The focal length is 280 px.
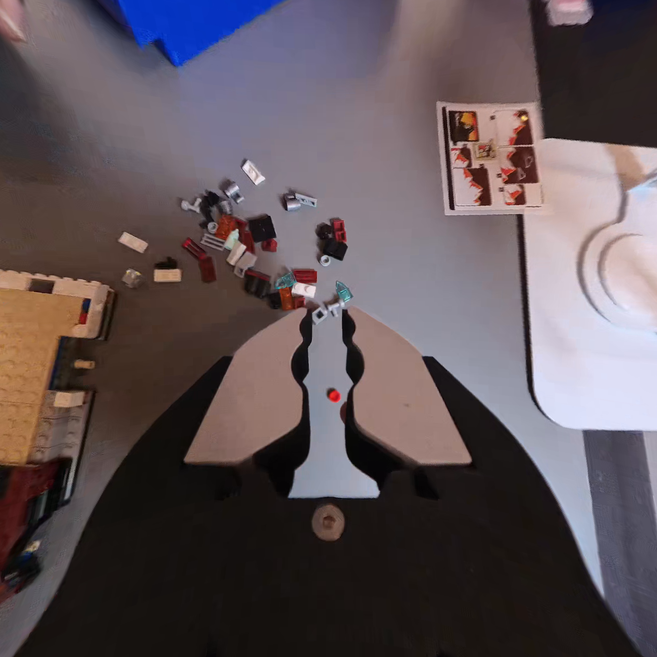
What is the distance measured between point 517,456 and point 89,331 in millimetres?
217

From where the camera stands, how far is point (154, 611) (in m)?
0.040

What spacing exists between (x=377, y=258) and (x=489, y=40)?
0.224 metres

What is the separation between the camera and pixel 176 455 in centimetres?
6.4

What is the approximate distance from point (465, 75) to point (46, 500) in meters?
0.425

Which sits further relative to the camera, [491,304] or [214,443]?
[491,304]

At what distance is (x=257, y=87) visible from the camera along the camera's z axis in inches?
8.49

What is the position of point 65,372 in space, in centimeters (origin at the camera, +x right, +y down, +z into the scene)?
(-16.2, 2.7, 17.0)

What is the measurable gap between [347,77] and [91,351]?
281mm

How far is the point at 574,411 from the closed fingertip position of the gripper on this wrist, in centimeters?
19.8

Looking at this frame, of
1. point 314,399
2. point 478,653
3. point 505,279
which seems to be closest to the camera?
point 478,653

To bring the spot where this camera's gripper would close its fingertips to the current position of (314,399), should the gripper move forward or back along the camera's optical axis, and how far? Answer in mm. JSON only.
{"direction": "forward", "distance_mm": 46}

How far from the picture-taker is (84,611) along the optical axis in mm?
41

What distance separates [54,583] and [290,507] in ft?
0.745

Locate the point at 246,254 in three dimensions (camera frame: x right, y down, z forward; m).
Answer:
(-0.057, -0.052, 0.193)

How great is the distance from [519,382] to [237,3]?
348 millimetres

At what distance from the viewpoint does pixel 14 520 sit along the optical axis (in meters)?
0.145

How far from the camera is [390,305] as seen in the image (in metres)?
0.202

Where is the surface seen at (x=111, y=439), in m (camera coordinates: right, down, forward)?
(-0.139, 0.071, 0.177)

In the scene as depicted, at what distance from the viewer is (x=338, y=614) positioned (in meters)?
0.040

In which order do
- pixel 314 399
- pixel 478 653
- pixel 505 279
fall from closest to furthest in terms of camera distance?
pixel 478 653, pixel 314 399, pixel 505 279

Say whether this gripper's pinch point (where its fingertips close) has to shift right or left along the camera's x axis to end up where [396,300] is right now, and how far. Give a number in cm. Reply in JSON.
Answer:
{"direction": "right", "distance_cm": 5.0}

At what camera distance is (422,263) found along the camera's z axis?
208 millimetres

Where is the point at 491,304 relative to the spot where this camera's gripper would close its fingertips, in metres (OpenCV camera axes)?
(0.124, -0.010, 0.064)

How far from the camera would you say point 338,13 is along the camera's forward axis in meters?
0.230

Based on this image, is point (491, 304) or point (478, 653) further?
point (491, 304)

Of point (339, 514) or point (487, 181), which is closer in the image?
point (339, 514)
